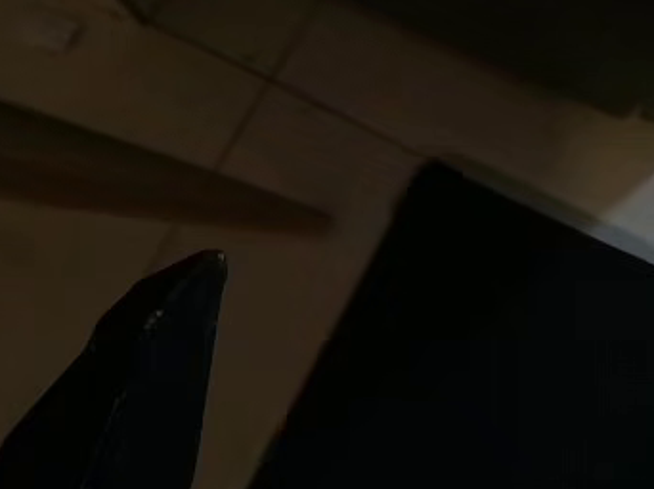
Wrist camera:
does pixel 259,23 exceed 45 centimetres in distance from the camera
Yes
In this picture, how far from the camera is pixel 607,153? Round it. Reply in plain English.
From the viewpoint of this photo, pixel 607,153 is 72 centimetres away.
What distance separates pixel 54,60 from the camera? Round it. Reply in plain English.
The depth of pixel 54,60 is 86 centimetres.
